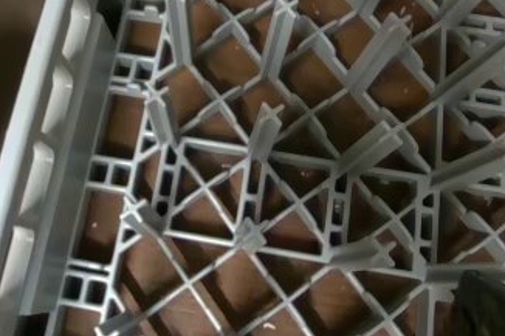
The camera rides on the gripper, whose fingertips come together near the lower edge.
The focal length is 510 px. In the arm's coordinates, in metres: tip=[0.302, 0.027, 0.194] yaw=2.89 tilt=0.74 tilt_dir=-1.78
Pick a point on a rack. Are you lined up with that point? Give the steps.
Rack: pixel (322, 138)
Where the gripper would land if lowered vertically: (207, 307)
Offset right in the image ≈ 0.068 m
Offset up in the image ≈ 0.096 m
Image right, in the arm's axes = (cos(yaw), sin(yaw)) = (cos(2.89), sin(2.89)) = (-0.969, 0.249)
Image up, in the arm's axes = (-sin(yaw), cos(yaw)) = (-0.249, -0.969)
Move = offset right * image right + offset up * image up = 0.068 * (-0.969, 0.249) + 0.096 * (-0.249, -0.969) = (-0.090, -0.076) m
Goal = tip + move = (0.302, 0.027) + (-0.090, -0.076) = (0.212, -0.049) m
Distance to move = sqrt((-0.090)^2 + (-0.076)^2) = 0.118 m
Lined up (within 0.02 m)? 0.118 >= 0.02, so no
